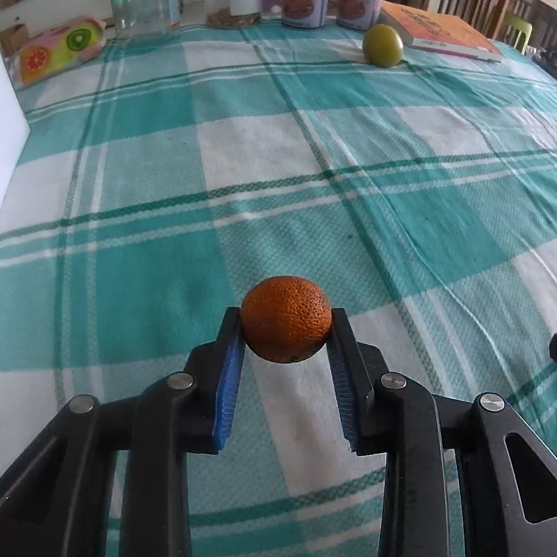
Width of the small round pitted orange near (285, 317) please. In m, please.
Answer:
Roughly 0.029 m.
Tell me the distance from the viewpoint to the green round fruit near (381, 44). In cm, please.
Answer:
Roughly 31.8 cm.
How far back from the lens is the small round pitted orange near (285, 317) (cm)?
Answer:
Roughly 9.8 cm.
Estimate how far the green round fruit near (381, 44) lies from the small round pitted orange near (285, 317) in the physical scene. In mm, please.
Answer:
Roughly 341 mm.
